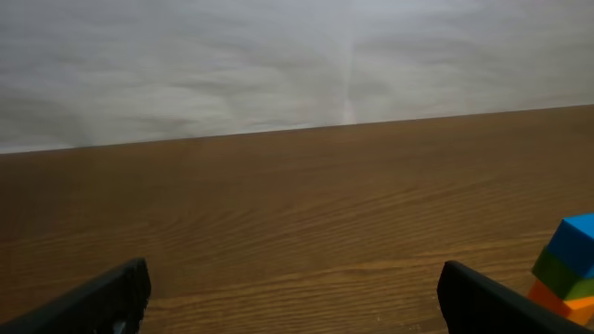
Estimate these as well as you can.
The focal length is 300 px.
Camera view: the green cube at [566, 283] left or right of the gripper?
right

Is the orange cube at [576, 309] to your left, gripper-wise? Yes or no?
no

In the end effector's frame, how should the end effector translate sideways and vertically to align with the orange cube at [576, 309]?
19.5 cm to the right; 10.5 cm down

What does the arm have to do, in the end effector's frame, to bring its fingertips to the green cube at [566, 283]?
19.1 cm to the right; 9.1 cm down; 8.6 cm forward

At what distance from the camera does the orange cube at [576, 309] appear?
20.7 cm

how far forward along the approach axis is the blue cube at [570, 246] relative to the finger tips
9.5 cm

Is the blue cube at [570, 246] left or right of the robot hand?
right

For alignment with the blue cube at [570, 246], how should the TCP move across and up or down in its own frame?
19.1 cm to the right; 6.6 cm down

